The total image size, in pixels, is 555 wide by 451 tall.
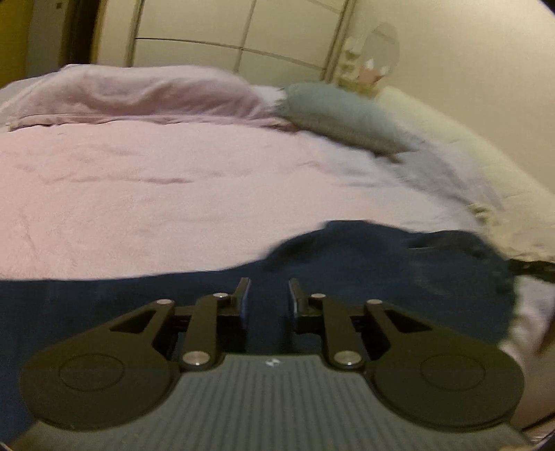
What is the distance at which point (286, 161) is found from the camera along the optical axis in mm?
492

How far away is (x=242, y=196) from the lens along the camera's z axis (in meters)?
0.36

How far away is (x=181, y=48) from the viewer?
1.52 meters

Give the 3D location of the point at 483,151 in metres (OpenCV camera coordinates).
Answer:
(0.958, -0.328, 0.862)

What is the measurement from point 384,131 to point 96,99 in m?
0.74

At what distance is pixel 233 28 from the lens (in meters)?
1.56

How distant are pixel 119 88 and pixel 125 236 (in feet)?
1.43

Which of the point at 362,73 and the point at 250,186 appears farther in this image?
the point at 362,73

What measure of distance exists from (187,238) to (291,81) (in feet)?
7.05

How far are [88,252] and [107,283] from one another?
0.252 feet

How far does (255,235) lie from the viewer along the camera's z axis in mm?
295

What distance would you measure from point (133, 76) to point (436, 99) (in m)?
1.50

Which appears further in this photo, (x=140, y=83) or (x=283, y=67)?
(x=283, y=67)

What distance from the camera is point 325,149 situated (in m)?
0.59

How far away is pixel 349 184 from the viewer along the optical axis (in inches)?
19.39

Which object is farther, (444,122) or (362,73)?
(362,73)

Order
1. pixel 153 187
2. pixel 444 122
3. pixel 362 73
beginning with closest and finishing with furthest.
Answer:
1. pixel 153 187
2. pixel 444 122
3. pixel 362 73

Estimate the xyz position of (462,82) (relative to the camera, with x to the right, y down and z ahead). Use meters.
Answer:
(1.032, -0.772, 0.982)

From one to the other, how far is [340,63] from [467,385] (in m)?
2.42

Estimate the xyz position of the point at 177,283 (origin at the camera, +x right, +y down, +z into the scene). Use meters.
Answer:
(-0.066, 0.041, 0.163)

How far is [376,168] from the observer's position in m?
0.59

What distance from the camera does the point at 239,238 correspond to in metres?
0.28

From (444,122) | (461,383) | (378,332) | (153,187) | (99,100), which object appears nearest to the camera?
(461,383)
